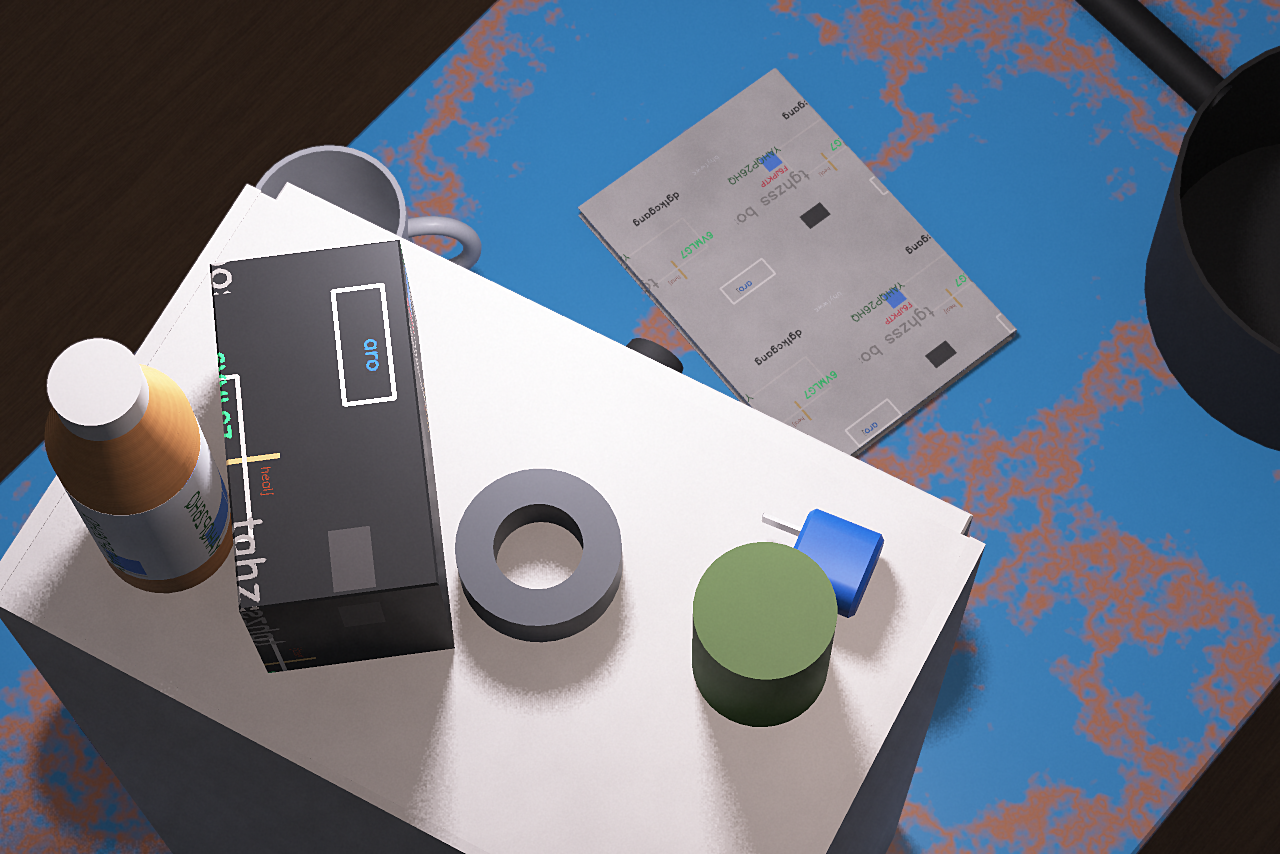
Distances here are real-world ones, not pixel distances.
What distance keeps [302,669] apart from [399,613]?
61mm

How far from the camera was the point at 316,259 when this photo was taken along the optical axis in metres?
0.958

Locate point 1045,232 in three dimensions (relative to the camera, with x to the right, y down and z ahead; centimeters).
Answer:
(22.6, -10.8, 153.4)

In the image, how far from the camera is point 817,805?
0.957 m

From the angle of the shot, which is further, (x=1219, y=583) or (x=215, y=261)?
(x=1219, y=583)

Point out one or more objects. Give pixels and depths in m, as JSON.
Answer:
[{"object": "cylinder", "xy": [762, 633], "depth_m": 0.920}]

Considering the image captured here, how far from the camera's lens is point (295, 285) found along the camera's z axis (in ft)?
3.132

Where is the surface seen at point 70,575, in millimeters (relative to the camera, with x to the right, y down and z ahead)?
(-205, 53, 992)

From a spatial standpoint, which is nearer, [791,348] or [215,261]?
[215,261]

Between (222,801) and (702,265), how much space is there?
503 mm

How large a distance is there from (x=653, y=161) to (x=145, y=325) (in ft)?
2.944

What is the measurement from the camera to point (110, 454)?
2.905ft

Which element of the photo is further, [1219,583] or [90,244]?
[90,244]

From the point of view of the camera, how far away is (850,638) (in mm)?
979

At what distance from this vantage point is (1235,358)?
141.6 centimetres

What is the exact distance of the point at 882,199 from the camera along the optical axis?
1.531m

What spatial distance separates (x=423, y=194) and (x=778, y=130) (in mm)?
203

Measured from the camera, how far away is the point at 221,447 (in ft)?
3.312
